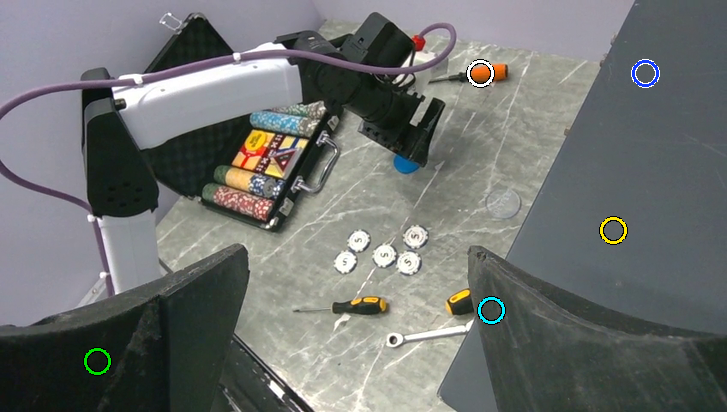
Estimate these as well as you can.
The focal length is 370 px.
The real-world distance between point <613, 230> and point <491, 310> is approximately 13.0 cm.
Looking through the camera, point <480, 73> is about 67.4 cm away.
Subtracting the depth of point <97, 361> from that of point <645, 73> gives 17.1 cm.
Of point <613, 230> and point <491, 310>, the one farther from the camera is point <613, 230>.
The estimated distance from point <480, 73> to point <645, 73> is 46.2 cm.
